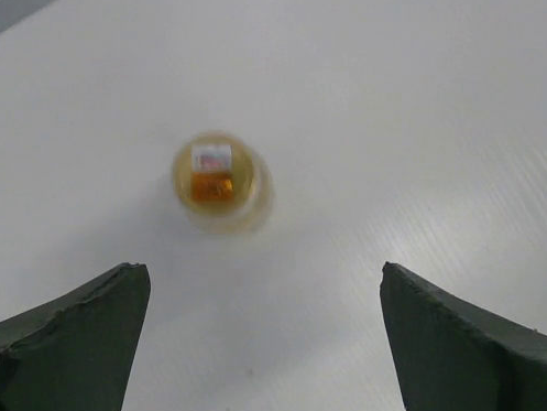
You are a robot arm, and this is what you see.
Point to the white table, then give the depth in mm. (Use none if it's out of view.)
<437, 84>, 287 millimeters
What's the range from the camera to the spot at <284, 7>? Answer in mm.
298 millimeters.
